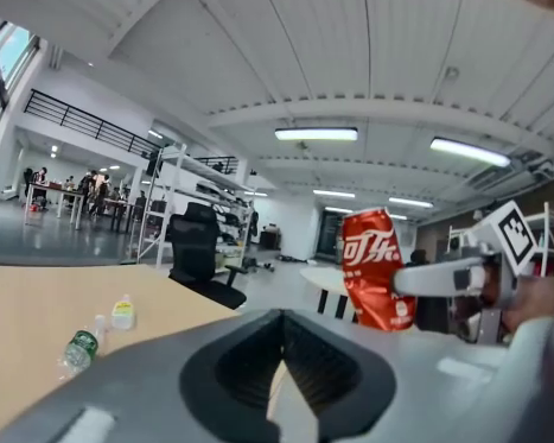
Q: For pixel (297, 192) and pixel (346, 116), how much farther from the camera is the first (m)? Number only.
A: 3.49
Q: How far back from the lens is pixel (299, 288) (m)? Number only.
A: 3.50
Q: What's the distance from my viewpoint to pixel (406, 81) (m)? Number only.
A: 1.29
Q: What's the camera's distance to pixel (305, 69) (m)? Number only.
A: 1.54
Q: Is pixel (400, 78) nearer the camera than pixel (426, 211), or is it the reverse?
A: pixel (400, 78)
